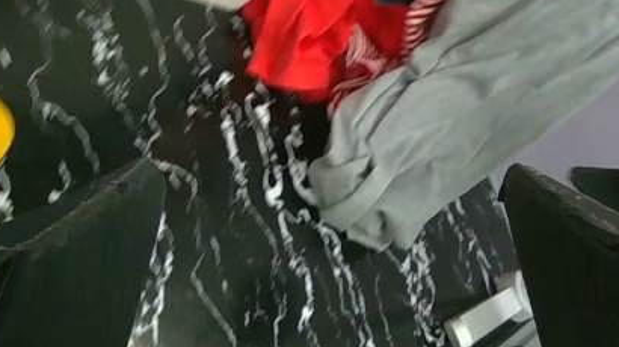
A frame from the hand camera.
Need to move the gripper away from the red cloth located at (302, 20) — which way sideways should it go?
right
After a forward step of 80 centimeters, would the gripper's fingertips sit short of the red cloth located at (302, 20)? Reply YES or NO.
NO
